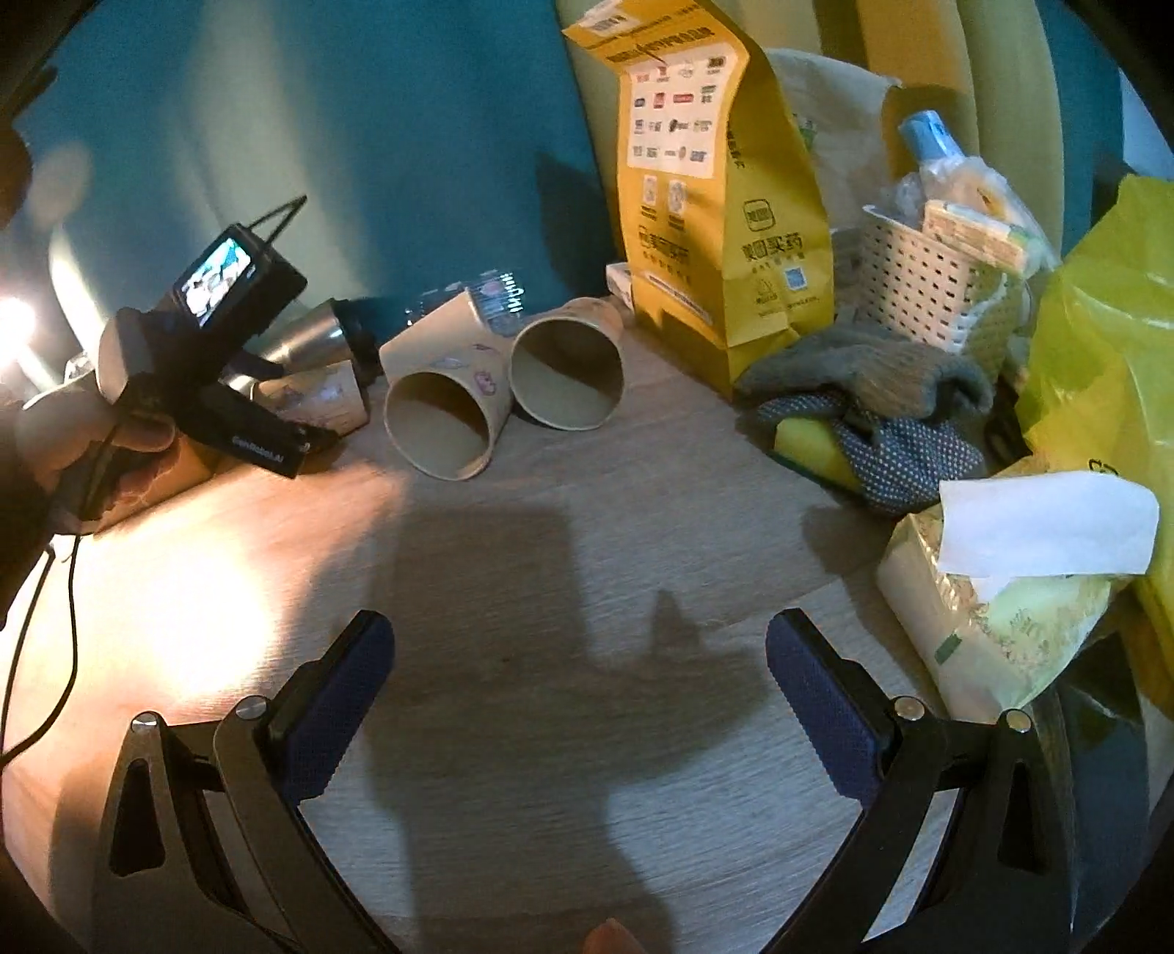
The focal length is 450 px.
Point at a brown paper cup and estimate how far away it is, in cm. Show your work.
Position in the image: (564, 359)
Edge pixels: (509, 367), (623, 362)
Size in the image = √((623 - 509)² + (367 - 362)²) = 114 px
True size ≈ 6.9 cm
Depth = focal length × true size / size in the image = 450 × 6.9 / 114 = 27.2 cm
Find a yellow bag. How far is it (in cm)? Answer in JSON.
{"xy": [723, 223], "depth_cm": 19.6}
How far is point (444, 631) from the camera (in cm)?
19.5
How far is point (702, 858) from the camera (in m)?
0.111
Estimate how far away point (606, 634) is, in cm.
18.3
